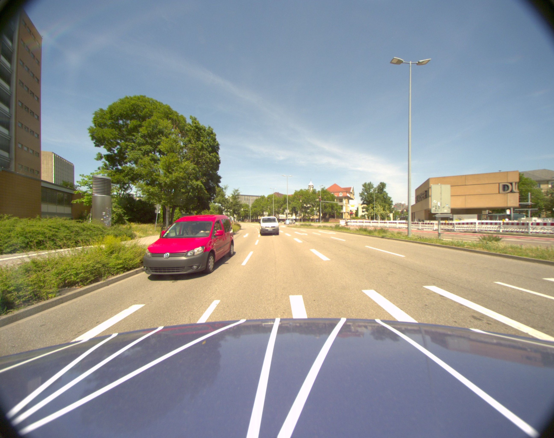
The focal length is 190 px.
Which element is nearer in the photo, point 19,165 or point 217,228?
point 217,228

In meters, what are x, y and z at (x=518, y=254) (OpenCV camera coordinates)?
(9.24, 1.29, 7.48)

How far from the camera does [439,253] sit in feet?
27.7

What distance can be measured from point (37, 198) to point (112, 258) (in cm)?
1958

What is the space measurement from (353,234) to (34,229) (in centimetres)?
2140

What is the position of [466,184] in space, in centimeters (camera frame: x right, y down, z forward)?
(2662, -519, 2744)

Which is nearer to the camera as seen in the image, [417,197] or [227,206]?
[227,206]

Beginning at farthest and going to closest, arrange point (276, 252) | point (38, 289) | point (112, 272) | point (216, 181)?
point (216, 181), point (276, 252), point (112, 272), point (38, 289)

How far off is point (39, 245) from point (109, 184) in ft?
17.7

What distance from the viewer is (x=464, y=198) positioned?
27.6 metres

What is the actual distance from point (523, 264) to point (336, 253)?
5809 millimetres

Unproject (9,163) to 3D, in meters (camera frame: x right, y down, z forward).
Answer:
(-43.11, -9.17, 31.24)

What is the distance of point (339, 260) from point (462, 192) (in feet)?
103

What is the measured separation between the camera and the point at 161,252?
5111 mm

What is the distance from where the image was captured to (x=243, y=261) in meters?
7.96

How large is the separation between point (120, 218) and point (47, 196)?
425 inches

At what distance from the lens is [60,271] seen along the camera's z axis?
4.89 metres

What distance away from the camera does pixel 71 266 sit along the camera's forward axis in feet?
16.5

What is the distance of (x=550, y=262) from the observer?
240 inches

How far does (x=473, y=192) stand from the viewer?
89.0 ft

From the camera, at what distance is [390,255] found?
8201 mm

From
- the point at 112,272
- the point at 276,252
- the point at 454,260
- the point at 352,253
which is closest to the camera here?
the point at 112,272
